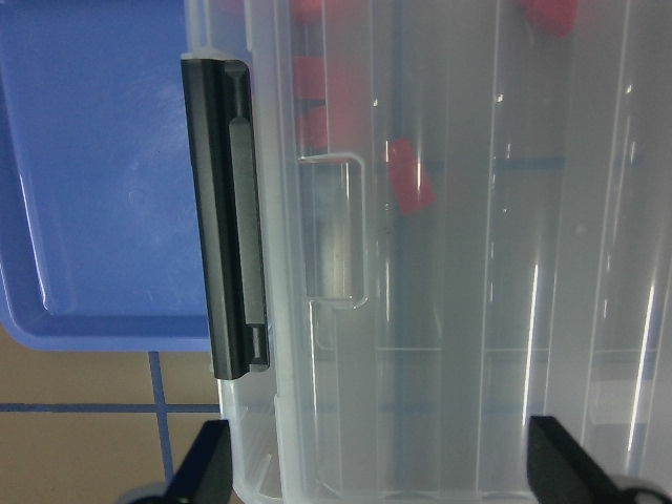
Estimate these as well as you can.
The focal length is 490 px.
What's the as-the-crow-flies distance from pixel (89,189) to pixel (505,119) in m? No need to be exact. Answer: 0.37 m
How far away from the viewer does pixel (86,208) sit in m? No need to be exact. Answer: 0.45 m
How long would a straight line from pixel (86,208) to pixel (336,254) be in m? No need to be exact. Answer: 0.23 m
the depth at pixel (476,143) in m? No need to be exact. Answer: 0.42 m
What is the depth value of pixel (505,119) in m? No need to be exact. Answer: 0.41 m
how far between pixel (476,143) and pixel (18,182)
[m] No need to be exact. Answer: 0.41 m
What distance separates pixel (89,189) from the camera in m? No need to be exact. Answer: 0.44 m
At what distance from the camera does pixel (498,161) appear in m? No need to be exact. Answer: 0.42 m
